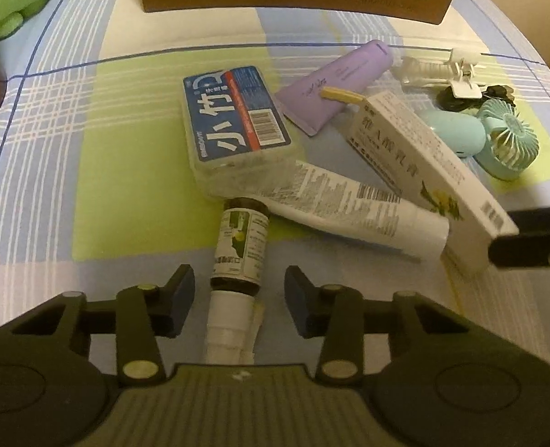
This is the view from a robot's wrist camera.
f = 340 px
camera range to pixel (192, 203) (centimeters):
19.2
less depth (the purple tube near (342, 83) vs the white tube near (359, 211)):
white tube
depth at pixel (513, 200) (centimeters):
22.7
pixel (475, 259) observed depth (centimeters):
17.7
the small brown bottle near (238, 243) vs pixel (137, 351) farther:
small brown bottle near (238, 243)
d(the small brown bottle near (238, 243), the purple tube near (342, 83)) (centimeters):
15.0
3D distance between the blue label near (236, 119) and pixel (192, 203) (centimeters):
5.4
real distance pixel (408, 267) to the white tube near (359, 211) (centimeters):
4.9
